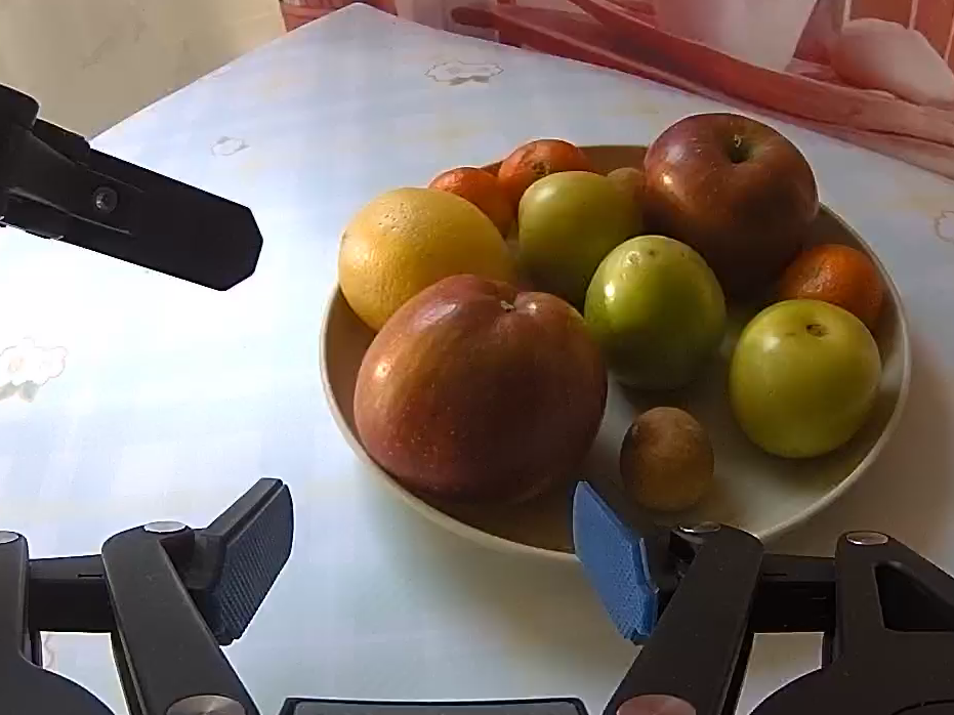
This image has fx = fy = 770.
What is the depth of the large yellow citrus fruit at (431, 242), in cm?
24.7
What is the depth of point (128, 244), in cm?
13.6
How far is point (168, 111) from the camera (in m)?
0.481
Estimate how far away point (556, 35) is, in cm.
57.7
